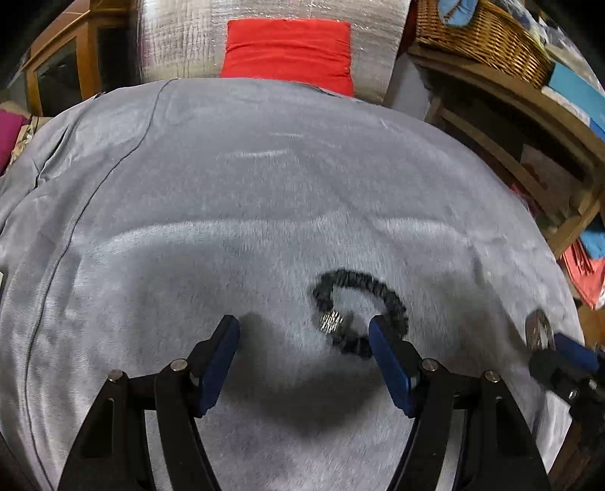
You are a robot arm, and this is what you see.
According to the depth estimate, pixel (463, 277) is 16 centimeters from the camera.
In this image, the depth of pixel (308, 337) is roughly 12 centimeters.
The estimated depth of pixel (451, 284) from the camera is 16 centimeters.
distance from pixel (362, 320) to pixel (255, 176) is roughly 16 centimeters
